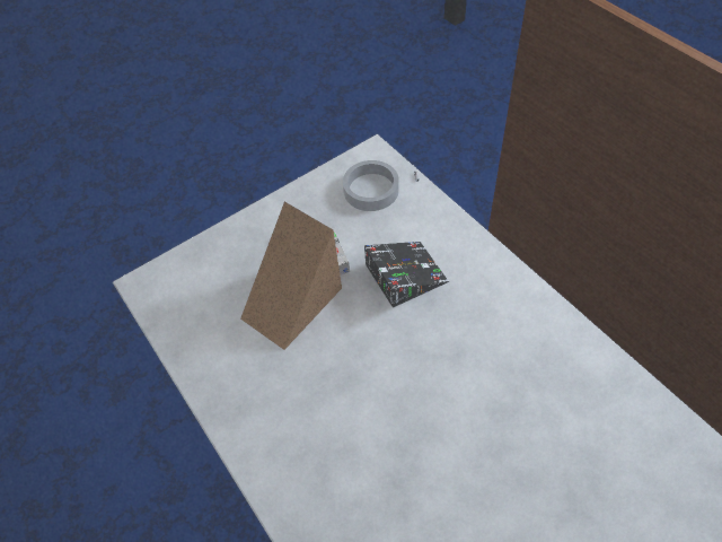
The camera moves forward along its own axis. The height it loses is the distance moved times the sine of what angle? 54 deg.
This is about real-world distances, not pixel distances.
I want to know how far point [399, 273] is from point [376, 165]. 0.238m.
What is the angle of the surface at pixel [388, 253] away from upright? 63 deg.
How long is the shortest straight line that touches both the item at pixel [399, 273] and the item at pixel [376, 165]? 0.088m.
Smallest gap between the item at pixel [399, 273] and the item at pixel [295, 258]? 0.051m.
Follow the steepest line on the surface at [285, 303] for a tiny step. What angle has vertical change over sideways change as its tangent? 47 deg.
